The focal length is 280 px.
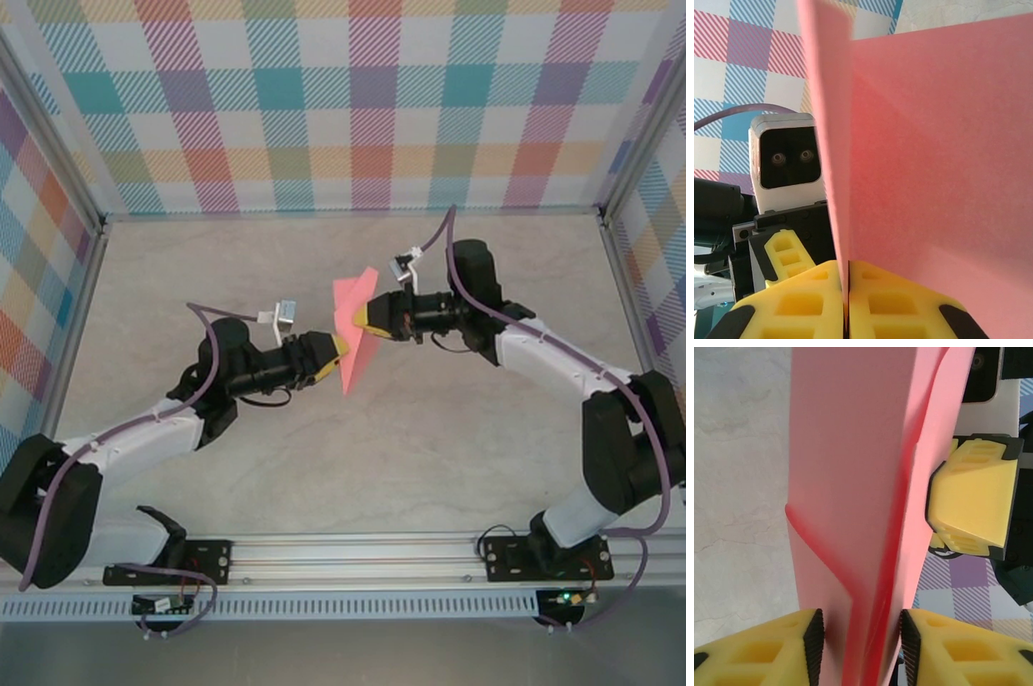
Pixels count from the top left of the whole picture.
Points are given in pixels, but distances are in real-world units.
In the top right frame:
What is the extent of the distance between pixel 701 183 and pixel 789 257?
130 mm

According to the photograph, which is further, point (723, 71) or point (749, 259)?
point (723, 71)

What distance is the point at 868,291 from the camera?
7.0cm

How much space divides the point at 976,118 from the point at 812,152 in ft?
0.381

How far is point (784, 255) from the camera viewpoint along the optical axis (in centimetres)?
14.0

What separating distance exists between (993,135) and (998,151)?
0.012m

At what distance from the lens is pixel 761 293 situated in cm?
6.7

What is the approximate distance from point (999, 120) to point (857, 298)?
17.7cm

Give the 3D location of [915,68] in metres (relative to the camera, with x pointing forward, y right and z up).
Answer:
(0.209, 0.038, 0.075)

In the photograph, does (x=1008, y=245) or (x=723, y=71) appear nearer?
(x=1008, y=245)

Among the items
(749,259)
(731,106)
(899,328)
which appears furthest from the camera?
(731,106)

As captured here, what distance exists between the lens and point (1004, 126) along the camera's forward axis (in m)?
0.199

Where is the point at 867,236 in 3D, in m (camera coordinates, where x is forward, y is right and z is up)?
(0.168, 0.002, -0.040)

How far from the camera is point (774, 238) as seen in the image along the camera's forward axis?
149 mm

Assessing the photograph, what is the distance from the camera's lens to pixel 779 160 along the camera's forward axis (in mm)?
173

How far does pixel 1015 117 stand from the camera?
0.656 feet

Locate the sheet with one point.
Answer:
(951, 155)

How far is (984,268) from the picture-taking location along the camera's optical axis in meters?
0.182
